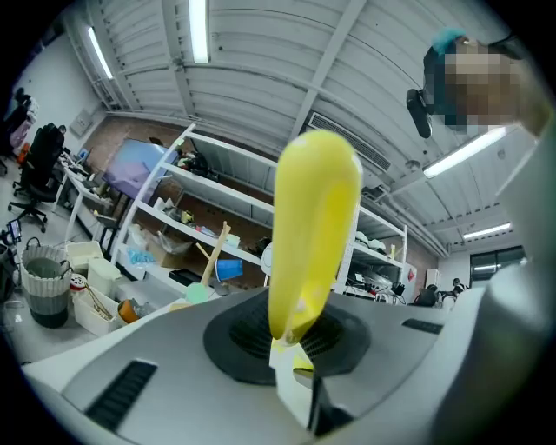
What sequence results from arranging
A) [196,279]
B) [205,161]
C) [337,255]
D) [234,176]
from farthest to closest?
1. [234,176]
2. [205,161]
3. [196,279]
4. [337,255]

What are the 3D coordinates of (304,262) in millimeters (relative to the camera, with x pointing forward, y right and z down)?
(59, 11, 19)

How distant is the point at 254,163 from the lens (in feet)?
4.247

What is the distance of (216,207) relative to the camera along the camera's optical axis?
161.9cm

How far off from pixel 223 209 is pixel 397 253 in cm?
246.9

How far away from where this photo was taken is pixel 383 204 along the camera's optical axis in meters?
2.027

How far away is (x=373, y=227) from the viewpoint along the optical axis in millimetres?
1588

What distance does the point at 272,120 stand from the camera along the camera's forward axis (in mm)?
1768

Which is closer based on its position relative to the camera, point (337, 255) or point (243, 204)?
point (337, 255)

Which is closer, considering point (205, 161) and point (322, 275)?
point (322, 275)

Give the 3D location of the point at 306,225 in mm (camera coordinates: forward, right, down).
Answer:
(56, 11, 2)

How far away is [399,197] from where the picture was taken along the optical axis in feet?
7.038

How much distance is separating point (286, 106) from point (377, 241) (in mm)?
2160

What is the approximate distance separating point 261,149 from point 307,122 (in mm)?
819

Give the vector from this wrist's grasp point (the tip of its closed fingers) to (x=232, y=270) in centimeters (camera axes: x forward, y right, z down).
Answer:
(28.2, -16.0, 10.7)

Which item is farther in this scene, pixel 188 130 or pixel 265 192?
pixel 265 192

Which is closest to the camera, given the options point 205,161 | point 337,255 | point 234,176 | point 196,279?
point 337,255

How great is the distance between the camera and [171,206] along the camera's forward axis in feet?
3.594

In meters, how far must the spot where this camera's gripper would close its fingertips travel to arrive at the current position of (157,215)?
1.273

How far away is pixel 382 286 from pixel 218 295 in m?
1.695

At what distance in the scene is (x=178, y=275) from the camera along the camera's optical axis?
2.852 feet

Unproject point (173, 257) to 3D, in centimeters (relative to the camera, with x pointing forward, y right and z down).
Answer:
(98.8, -97.6, 34.0)

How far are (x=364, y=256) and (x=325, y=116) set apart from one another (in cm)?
191.7

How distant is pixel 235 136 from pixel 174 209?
5.294 feet

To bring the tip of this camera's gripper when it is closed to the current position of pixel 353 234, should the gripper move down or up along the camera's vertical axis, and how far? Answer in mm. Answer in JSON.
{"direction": "down", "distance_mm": 80}

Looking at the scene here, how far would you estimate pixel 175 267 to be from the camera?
1.045 metres

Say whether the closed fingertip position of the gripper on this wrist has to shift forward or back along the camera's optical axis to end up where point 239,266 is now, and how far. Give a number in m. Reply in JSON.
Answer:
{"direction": "forward", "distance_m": 0.295}
